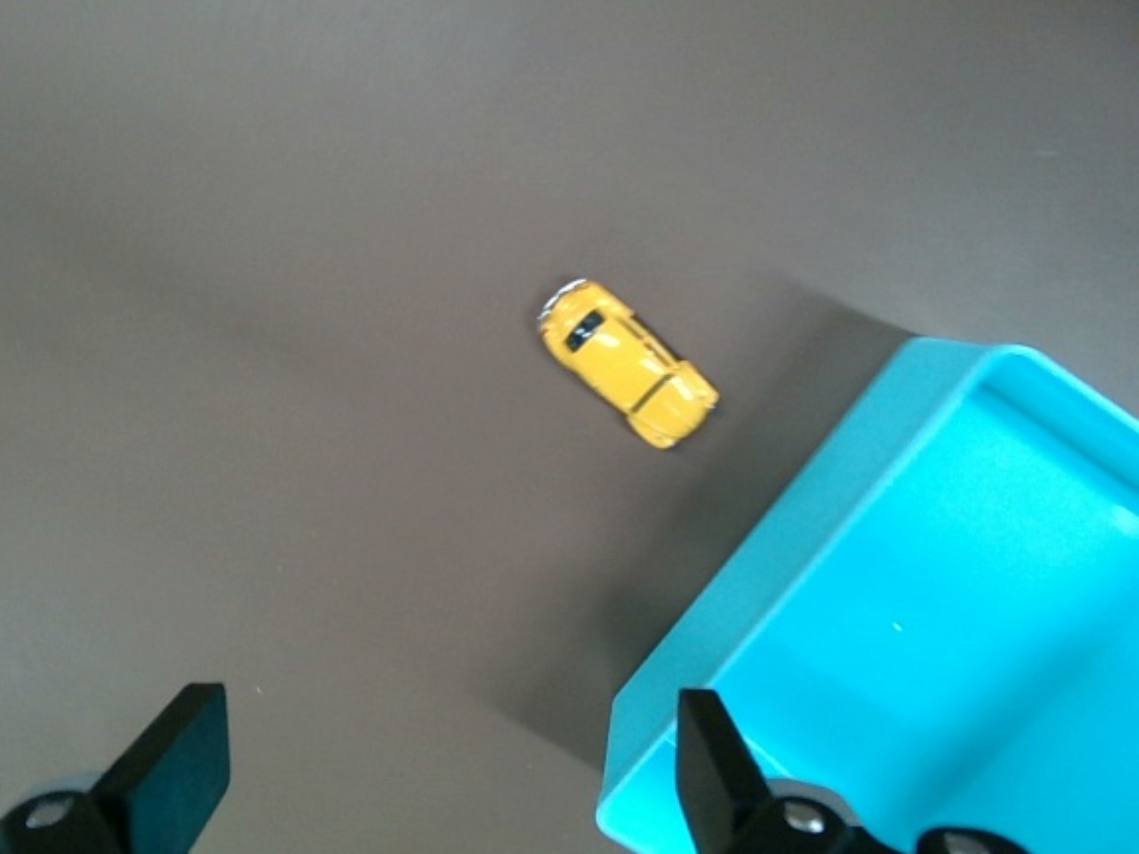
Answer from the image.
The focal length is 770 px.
Lengthwise, the yellow beetle car @ (595, 335) comes in at around 0.107 m.
The yellow beetle car @ (595, 335) is approximately 0.044 m in width.
A straight line from the yellow beetle car @ (595, 335) to the turquoise bin @ (916, 637) would be 0.277 m long.
